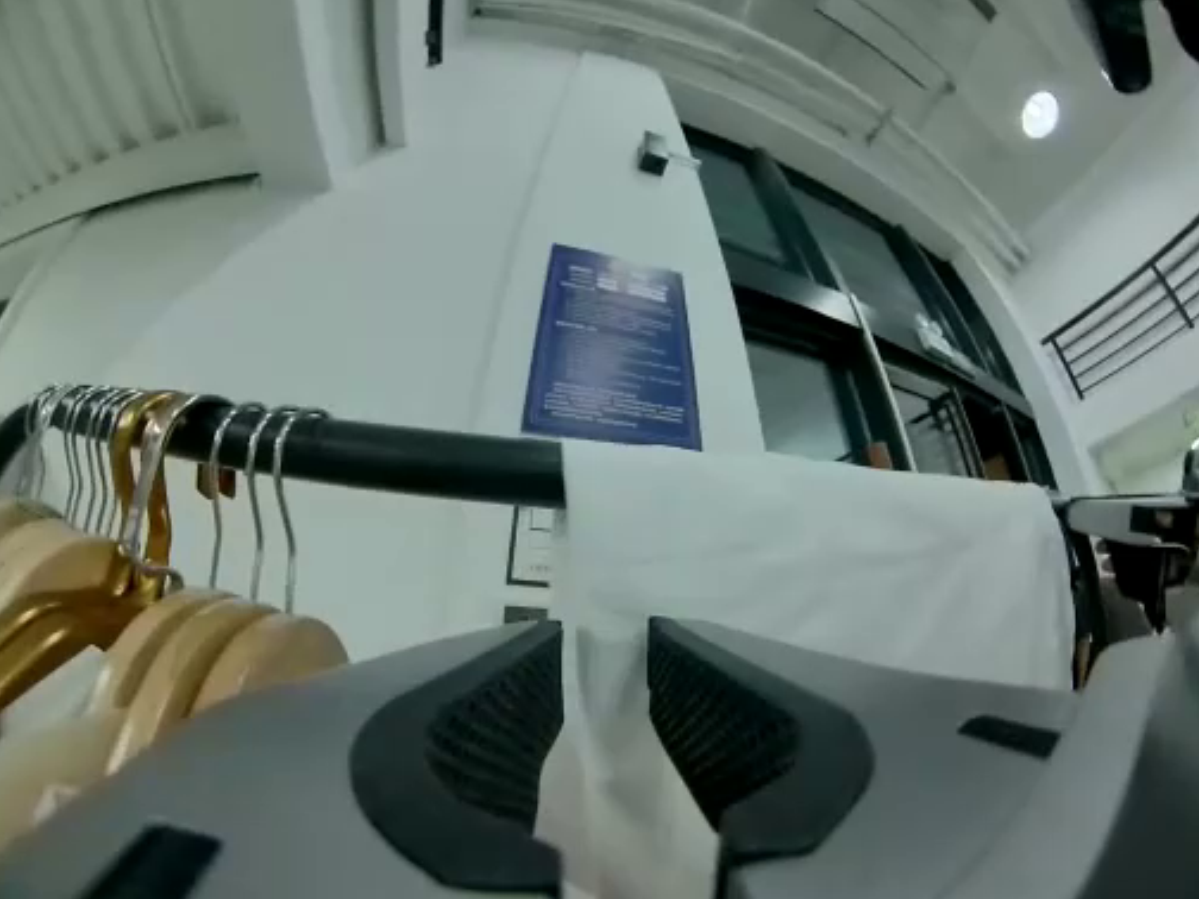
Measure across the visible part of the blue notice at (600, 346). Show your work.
Real size ≈ 29.1 cm
Opposite edges: (535, 337), (691, 360)
Size in the image = √((691 − 535)² + (360 − 337)²) = 158 px
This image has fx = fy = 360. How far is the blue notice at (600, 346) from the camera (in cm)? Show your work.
Distance = focal length × real size ÷ size in the image = 360 × 29.1 ÷ 158 = 66.3 cm
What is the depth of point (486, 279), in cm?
63.7
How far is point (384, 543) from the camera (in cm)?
42.2
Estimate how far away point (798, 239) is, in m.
1.808
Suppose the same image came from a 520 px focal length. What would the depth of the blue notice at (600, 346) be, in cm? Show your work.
Distance = focal length × real size ÷ size in the image = 520 × 29.1 ÷ 158 = 95.8 cm
